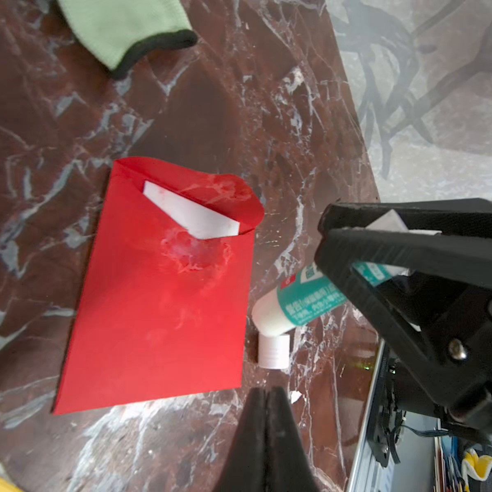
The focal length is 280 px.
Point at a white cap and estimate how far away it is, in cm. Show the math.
Pixel: (273, 345)
Opposite edges: (258, 350), (289, 351)
Size in pixels = sqrt((289 - 258)^2 + (351 - 350)^2) = 31 px
Physical size: about 2.3 cm
Distance = focal length * physical size / size in pixels = 280 * 2.3 / 31 = 20.8 cm
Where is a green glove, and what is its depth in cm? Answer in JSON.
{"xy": [120, 29], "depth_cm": 14.1}
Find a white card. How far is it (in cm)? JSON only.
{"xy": [208, 224], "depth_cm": 18.5}
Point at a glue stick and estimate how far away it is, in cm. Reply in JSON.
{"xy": [306, 296], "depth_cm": 12.9}
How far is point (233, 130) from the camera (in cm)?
22.1
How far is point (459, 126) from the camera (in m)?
0.49
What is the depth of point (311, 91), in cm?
34.2
